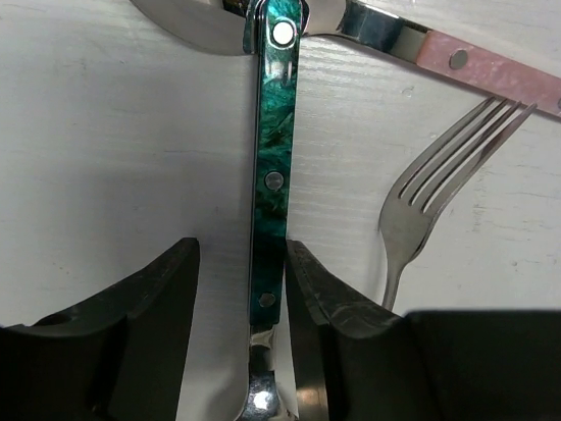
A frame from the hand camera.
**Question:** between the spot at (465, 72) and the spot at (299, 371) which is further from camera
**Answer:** the spot at (465, 72)

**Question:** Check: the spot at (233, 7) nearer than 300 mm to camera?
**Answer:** yep

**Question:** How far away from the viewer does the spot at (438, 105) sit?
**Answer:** 147 mm

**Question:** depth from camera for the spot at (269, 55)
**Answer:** 120 mm

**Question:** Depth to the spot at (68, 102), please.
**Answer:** 124 mm

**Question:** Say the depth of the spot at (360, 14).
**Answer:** 128 mm

